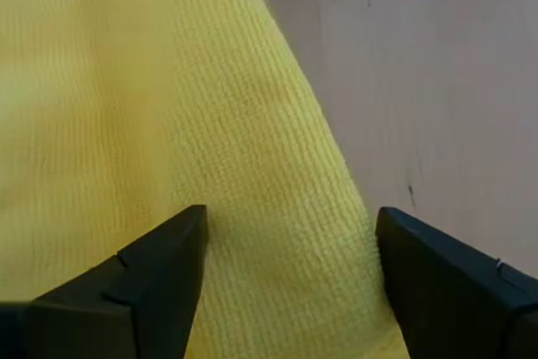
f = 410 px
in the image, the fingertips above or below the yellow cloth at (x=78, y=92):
below
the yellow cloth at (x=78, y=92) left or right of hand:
left
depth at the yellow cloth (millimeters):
137
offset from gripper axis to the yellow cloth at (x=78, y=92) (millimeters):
left: 70; up: 28
